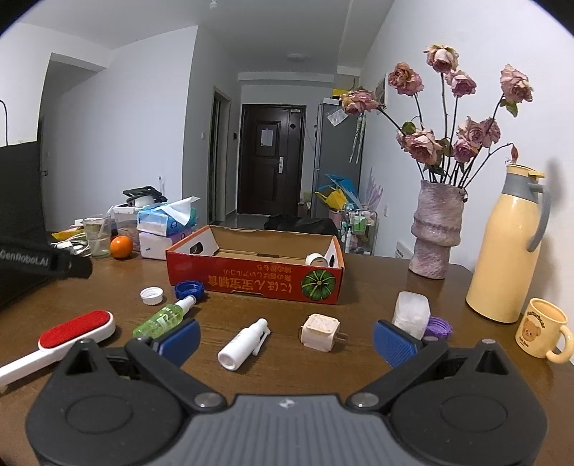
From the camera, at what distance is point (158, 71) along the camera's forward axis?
227.0 cm

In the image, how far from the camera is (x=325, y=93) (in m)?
4.16

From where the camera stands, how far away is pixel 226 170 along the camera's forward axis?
4.21 m

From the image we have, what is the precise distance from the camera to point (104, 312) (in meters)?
0.33

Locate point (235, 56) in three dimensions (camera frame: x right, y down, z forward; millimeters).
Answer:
(-805, -3122, 3185)

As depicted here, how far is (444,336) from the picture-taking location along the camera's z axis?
353 mm

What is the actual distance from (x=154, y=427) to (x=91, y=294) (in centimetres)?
52.6

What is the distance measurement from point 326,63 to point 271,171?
2.22 meters

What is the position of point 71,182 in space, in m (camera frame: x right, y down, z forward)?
(-3.015, -1.063, 2.703)

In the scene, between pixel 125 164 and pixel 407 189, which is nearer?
pixel 407 189

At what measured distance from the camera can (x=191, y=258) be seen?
46.8 centimetres

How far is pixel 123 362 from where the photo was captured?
0.244 ft

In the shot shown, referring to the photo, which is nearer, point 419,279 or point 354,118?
point 419,279

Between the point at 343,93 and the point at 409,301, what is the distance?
3.33m

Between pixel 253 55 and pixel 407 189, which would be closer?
pixel 407 189

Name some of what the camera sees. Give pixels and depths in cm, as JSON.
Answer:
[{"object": "red cardboard box", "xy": [257, 278], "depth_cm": 46.9}, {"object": "table", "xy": [273, 312], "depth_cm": 43.9}]

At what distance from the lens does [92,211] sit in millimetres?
2832

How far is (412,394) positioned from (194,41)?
3455 mm
